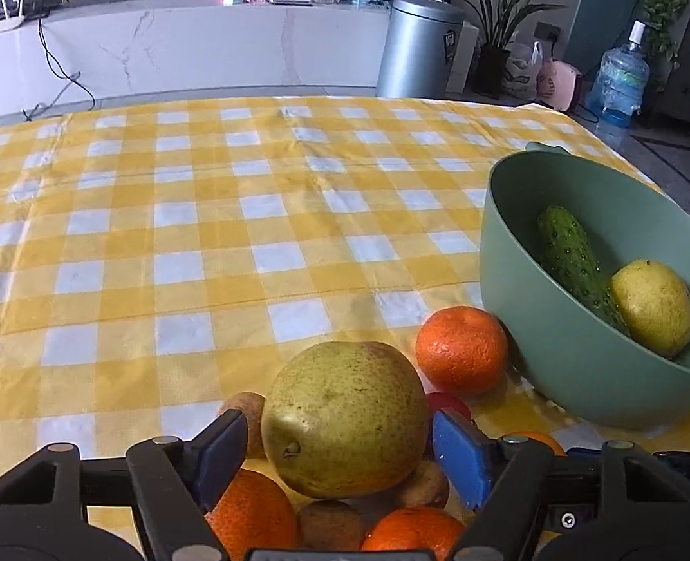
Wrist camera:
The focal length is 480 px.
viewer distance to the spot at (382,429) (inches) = 6.0
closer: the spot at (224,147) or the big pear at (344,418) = big pear at (344,418)
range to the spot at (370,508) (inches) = 6.7
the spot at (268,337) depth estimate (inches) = 9.6
